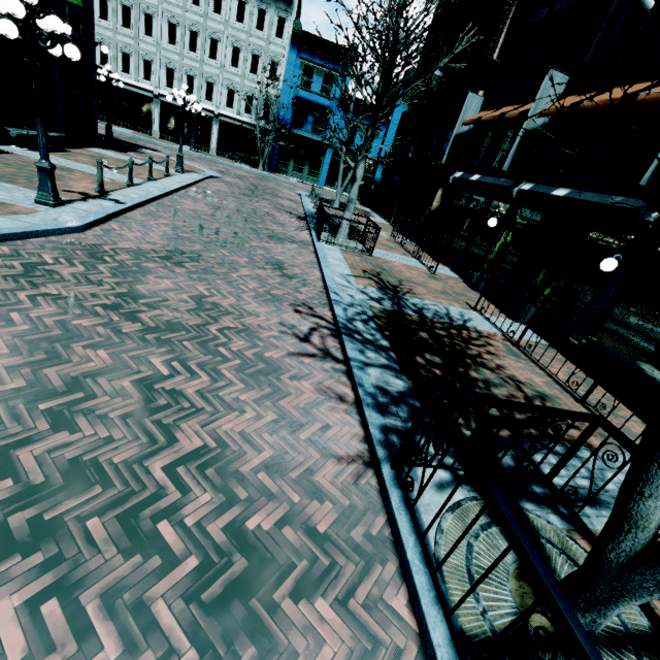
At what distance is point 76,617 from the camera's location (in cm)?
193

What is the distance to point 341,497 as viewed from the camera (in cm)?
312

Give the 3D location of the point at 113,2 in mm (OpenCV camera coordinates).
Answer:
(-16613, -25177, 25375)

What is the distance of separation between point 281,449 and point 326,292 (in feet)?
15.9

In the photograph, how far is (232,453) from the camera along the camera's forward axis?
3209mm

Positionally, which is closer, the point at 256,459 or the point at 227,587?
the point at 227,587

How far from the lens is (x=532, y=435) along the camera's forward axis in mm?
4715

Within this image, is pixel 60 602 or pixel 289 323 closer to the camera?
pixel 60 602

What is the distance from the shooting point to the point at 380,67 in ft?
35.3

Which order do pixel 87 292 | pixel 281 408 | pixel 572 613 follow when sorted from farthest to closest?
1. pixel 87 292
2. pixel 281 408
3. pixel 572 613

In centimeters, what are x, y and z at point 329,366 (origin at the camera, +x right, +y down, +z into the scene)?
(-1, 56, 503)

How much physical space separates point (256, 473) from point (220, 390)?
1213 millimetres

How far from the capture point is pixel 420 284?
1046cm

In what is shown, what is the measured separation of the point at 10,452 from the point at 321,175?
33823mm

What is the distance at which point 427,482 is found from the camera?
2783 mm

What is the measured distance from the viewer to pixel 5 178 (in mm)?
8148

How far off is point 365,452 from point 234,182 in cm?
2021

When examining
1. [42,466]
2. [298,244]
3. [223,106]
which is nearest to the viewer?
[42,466]

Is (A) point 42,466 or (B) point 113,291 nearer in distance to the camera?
(A) point 42,466

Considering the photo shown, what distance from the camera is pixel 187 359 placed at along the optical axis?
167 inches

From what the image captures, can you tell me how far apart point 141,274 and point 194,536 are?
4925mm

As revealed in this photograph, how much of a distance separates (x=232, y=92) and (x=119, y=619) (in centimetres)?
3603

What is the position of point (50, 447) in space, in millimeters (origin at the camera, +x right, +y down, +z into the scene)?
(-2345, 980, 2764)
